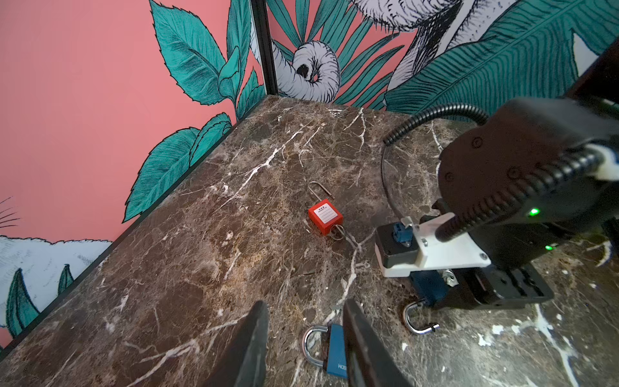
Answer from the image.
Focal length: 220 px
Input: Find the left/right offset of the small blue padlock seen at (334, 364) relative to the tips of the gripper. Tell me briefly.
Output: Should be 3.5 centimetres right.
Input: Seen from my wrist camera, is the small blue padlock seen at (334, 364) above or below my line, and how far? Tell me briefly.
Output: Just 17.3 centimetres down.
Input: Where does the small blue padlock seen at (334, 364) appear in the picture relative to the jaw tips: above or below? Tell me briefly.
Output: In the picture, the small blue padlock seen at (334, 364) is below the jaw tips.
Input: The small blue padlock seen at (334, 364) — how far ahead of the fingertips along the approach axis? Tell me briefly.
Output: Estimated 6.5 centimetres.
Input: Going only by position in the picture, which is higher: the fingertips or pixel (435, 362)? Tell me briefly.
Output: The fingertips are higher in the picture.
